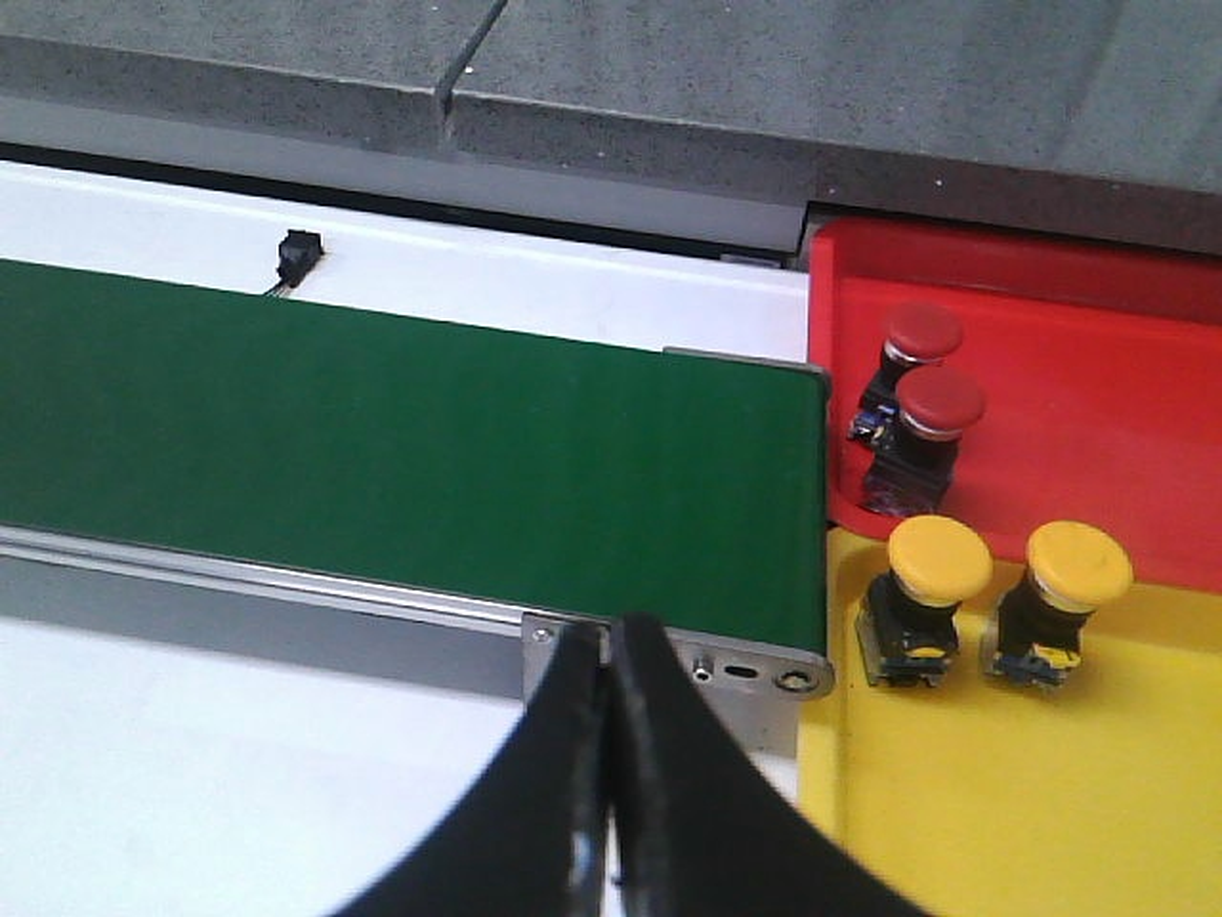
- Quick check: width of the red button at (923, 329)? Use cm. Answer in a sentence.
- The span of the red button at (923, 329) from edge to edge is 3.4 centimetres.
